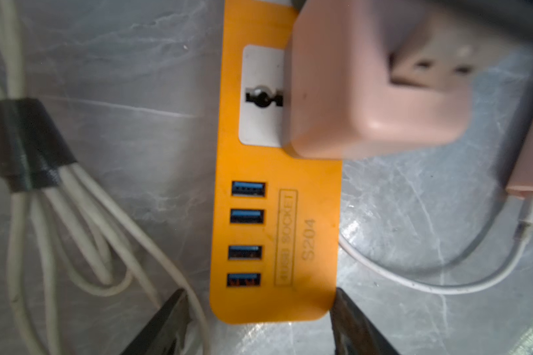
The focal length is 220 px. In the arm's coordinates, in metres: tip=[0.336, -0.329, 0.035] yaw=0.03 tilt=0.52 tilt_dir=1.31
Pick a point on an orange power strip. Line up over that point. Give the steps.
Orange power strip: at (276, 241)
Spot straight below the gripper: (260, 300)
Error right in the picture ≈ 0.004 m
Error up in the picture ≈ 0.026 m
Picture right, in the arm's axes = (cos(yaw), sin(yaw)) = (cos(0.03), sin(0.03)) = (1.000, 0.030)
Picture up, in the arm's axes = (-sin(yaw), cos(yaw)) = (-0.030, 1.000)
Move = error right · picture right + error up · picture up = 0.004 · (1.000, 0.030) + 0.026 · (-0.030, 1.000) = (0.003, 0.026) m
Goal = tip + move = (0.336, -0.329) + (0.003, 0.026) = (0.339, -0.303) m
Length of the move = √(0.003² + 0.026²) = 0.026 m
Lined up before moving (within 0.02 m)? 0.026 ≥ 0.02, so no
